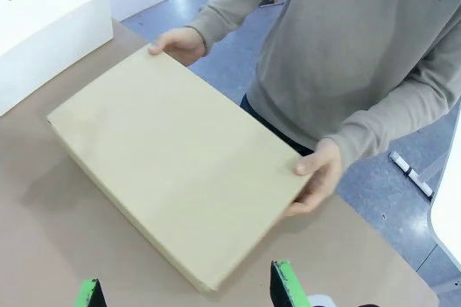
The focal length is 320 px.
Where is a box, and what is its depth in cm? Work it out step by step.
Position in the image: (172, 161)
Edge pixels: (122, 213), (231, 100)
Size in pixels = sqrt((231 - 122)^2 + (213 - 100)^2) = 157 px
Real size ≈ 22.7 cm
Distance = focal length * real size / size in pixels = 320 * 22.7 / 157 = 46.3 cm
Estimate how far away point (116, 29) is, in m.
0.727
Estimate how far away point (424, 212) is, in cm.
146.5
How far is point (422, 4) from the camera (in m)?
0.324
